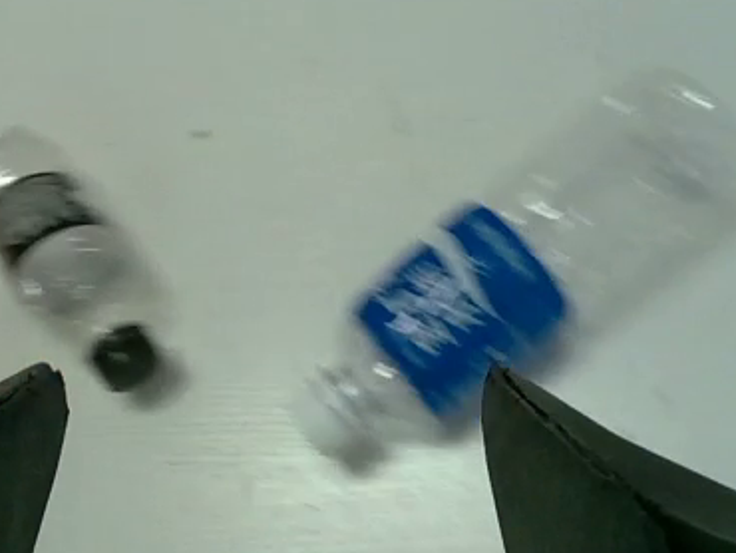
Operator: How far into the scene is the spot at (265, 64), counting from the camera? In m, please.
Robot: 0.442
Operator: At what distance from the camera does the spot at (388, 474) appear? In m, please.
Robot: 0.339
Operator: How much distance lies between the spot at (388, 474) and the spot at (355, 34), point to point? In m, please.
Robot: 0.242
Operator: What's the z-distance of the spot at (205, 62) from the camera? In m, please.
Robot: 0.452
